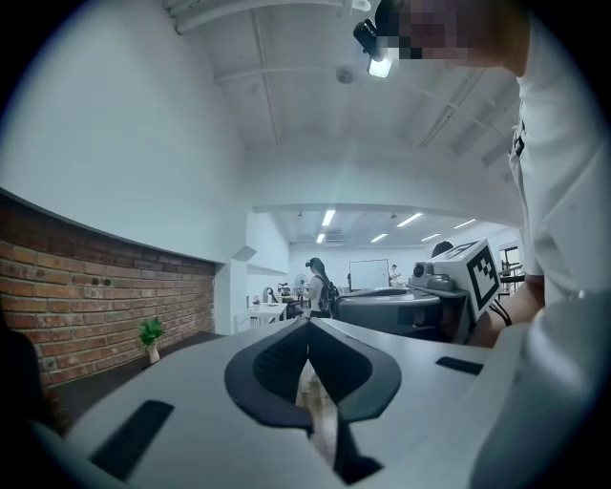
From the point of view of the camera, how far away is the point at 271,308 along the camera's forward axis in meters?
2.277

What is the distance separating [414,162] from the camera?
1.822 metres

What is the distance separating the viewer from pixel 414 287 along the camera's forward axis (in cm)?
15.8

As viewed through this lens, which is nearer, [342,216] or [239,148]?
[239,148]

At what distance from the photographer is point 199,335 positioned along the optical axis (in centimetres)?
95.0

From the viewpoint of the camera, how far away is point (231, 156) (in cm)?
145.8

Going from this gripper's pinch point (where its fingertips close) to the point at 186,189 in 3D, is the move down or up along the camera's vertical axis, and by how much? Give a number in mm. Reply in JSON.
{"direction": "up", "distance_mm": 459}

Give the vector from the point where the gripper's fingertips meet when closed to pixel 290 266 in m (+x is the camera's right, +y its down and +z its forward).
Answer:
(-0.508, 0.727, 4.837)

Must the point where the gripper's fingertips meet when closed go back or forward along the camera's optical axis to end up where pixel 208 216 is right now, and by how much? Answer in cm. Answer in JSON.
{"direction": "forward", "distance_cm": 102.1}

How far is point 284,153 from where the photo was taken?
1.840 metres

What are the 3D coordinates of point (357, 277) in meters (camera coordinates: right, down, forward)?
(1.544, 0.965, 4.007)

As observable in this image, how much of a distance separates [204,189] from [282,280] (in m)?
4.134

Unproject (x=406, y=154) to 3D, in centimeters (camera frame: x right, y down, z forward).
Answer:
(168.2, -150.6, 185.1)

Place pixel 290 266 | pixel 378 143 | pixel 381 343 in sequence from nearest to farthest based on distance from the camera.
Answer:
pixel 381 343
pixel 378 143
pixel 290 266

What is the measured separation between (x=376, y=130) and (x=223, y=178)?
2317 mm

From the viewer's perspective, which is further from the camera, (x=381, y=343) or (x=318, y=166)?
(x=318, y=166)

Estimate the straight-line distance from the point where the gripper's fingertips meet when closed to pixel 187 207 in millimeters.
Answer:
1200

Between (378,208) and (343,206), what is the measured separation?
1.683ft

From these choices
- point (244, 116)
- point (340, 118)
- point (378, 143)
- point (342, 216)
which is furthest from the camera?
point (342, 216)

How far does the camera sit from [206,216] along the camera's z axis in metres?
1.107

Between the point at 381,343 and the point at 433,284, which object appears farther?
the point at 433,284

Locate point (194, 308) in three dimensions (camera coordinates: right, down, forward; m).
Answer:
(-0.986, 0.574, 1.026)

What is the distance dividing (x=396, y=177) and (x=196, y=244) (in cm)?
253.7

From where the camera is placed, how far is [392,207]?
69.17 inches

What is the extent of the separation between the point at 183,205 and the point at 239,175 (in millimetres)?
1093

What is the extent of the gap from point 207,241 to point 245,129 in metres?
1.577

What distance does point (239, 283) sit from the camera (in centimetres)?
159.6
